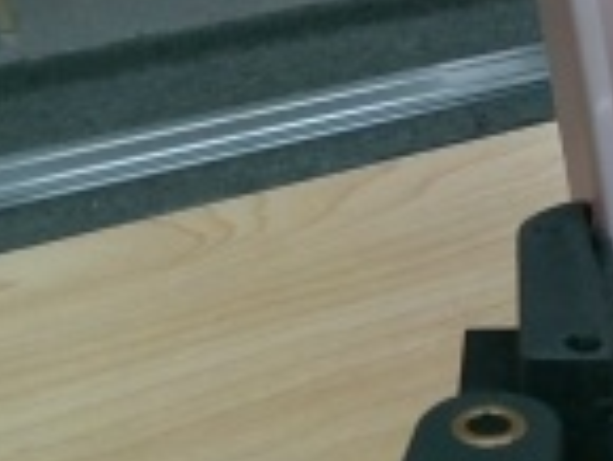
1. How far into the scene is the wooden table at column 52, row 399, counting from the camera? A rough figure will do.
Roughly 34 centimetres
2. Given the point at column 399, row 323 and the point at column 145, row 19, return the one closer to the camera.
The point at column 399, row 323
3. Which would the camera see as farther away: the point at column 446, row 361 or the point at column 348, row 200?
The point at column 348, row 200
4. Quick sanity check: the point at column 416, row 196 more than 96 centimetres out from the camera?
No
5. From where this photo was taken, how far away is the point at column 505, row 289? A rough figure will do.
Roughly 35 centimetres
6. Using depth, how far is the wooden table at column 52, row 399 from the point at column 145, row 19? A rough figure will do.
Roughly 120 centimetres
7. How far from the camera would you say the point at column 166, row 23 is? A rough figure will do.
Roughly 146 centimetres
